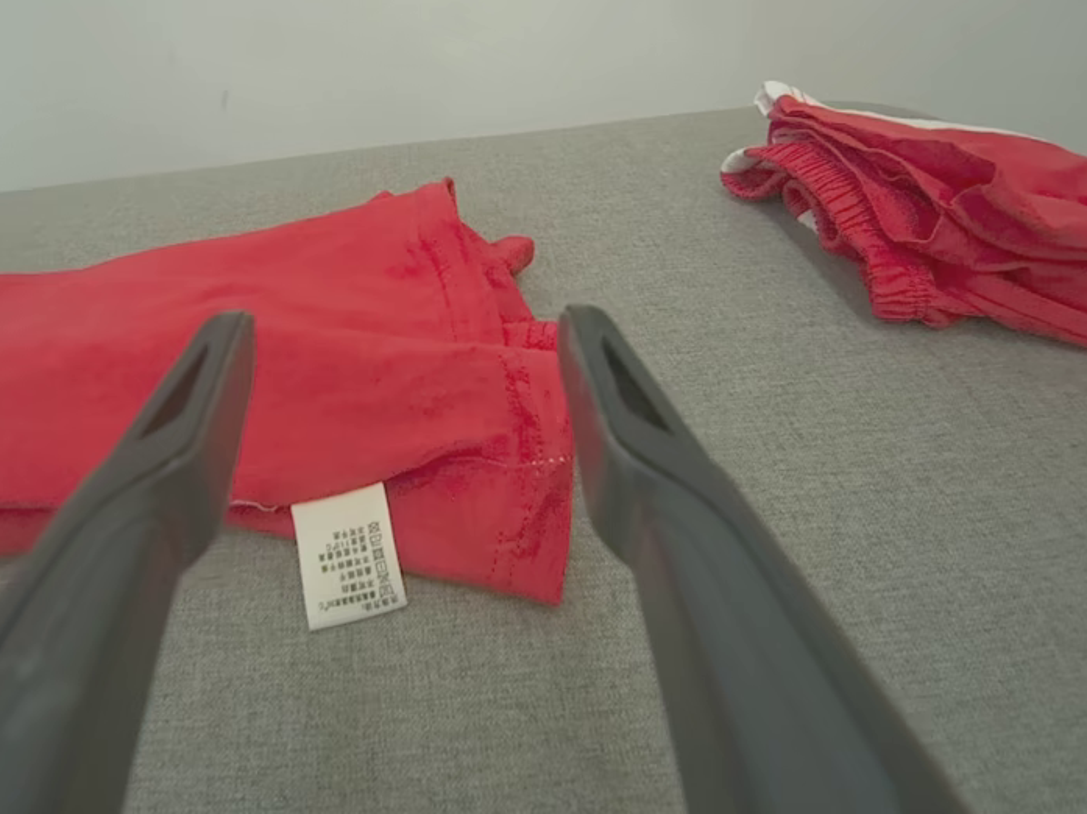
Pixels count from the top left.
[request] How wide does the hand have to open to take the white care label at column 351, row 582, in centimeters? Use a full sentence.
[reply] A gripper closing on the white care label at column 351, row 582 needs an opening of about 2.6 centimeters.
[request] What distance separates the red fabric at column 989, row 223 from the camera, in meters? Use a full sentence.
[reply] The depth of the red fabric at column 989, row 223 is 0.245 meters.
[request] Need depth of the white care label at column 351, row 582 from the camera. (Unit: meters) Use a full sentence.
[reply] Measured from the camera, the white care label at column 351, row 582 is 0.201 meters away.
